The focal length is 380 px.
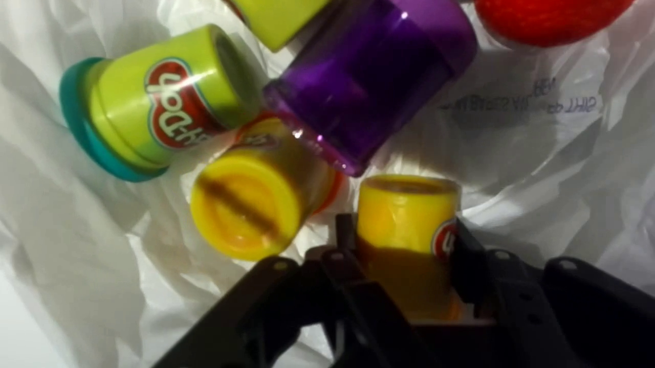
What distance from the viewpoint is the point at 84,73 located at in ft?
0.424

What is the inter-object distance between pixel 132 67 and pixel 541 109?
14.6 centimetres

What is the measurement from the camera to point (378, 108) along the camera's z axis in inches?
4.45

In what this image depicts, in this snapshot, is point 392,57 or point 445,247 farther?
point 445,247

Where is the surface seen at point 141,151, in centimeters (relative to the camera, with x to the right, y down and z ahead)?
(-6.7, -1.3, 13.4)

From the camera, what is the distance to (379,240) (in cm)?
13.3

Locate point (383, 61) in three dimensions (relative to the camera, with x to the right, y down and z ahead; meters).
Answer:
(0.015, -0.036, 0.107)

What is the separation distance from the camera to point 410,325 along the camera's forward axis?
8.7 cm

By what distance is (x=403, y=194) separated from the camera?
128 millimetres

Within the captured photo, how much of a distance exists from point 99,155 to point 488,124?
14.3 cm

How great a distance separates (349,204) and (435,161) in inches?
1.66

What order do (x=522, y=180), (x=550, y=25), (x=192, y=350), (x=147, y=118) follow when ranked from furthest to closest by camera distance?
(x=522, y=180)
(x=147, y=118)
(x=550, y=25)
(x=192, y=350)

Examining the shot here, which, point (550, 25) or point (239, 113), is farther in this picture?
point (239, 113)

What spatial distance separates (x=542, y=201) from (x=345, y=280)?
91 millimetres

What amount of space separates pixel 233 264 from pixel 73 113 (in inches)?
3.46

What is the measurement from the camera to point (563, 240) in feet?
0.489

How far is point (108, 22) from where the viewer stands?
0.484ft

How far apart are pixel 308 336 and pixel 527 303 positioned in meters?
0.111

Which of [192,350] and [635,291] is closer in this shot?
[192,350]

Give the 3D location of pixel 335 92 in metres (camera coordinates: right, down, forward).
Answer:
(0.002, -0.028, 0.110)

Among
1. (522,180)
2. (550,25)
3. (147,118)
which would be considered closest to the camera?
(550,25)

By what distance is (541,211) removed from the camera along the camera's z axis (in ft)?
0.489

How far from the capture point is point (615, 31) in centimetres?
12.5
